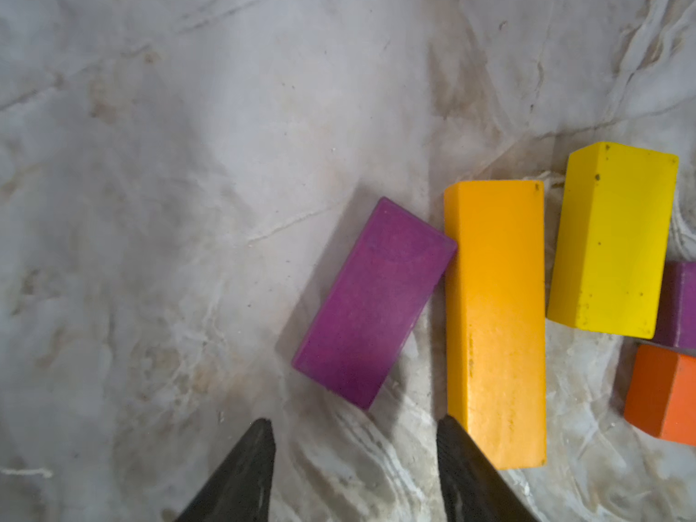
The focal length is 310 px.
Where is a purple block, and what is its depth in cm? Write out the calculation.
Position in the image: (400, 257)
Opposite edges: (328, 388), (420, 220)
Size in the image = √((420 - 328)² + (388 - 220)²) = 192 px
True size ≈ 5.8 cm
Distance = focal length × true size / size in the image = 310 × 5.8 / 192 = 9.4 cm
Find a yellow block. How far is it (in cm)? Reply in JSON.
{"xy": [494, 213], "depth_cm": 10.1}
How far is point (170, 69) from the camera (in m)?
0.106
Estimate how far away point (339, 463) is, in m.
0.112
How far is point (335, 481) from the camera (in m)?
0.112
